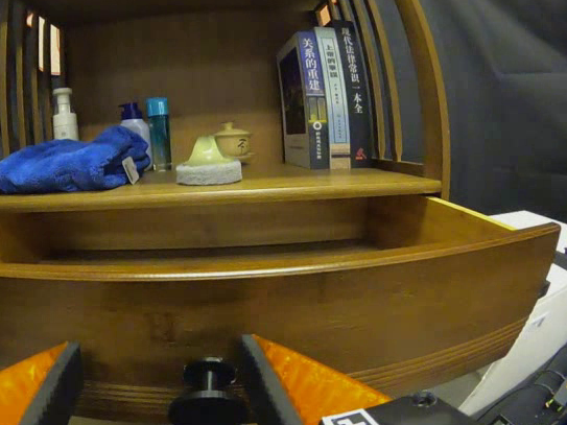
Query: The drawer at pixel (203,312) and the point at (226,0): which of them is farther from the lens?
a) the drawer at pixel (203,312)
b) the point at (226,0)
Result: b
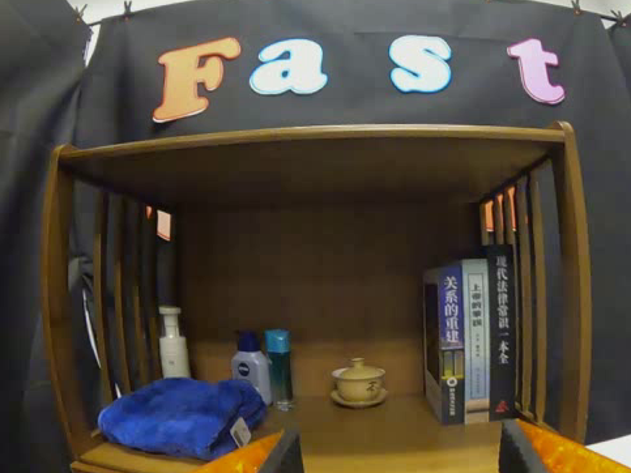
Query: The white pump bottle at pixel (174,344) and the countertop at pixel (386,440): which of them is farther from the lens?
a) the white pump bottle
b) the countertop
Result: a
